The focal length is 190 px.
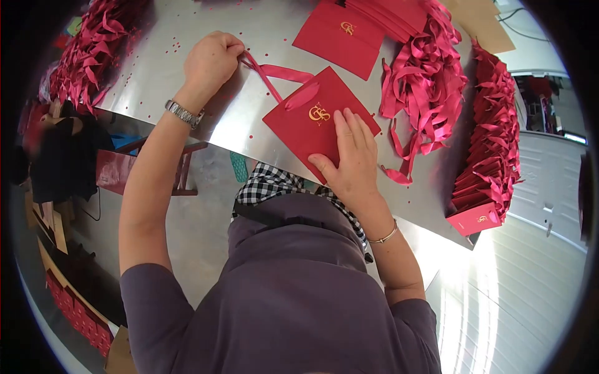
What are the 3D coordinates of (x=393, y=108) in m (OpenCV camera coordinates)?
(0.159, -0.154, 0.280)

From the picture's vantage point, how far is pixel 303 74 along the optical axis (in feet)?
0.811

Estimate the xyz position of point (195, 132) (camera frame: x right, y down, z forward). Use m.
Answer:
(-0.176, -0.105, 0.266)

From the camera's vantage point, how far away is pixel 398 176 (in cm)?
31.2

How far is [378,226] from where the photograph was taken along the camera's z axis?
0.883 ft

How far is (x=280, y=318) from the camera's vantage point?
0.573 ft

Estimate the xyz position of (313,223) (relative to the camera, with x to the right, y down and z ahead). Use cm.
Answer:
(2.0, 4.9, 35.7)

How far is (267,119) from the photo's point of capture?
0.853ft

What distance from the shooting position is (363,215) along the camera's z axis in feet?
0.877

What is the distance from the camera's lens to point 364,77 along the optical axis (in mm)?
267

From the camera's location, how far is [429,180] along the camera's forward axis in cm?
35.1

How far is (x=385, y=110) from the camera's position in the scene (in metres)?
0.282
